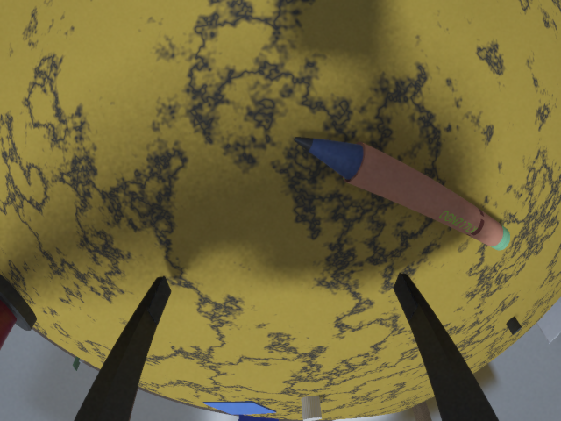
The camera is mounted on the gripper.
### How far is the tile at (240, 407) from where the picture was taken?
9.5 inches

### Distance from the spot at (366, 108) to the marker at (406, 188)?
1.2 inches

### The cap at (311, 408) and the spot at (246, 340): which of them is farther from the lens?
the cap at (311, 408)

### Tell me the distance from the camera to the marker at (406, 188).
2.8 inches

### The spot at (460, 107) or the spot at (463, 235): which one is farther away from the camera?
the spot at (463, 235)

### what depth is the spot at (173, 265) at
4.1 inches

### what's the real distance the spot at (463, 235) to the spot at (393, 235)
1.9 inches

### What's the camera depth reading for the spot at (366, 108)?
2.9 inches

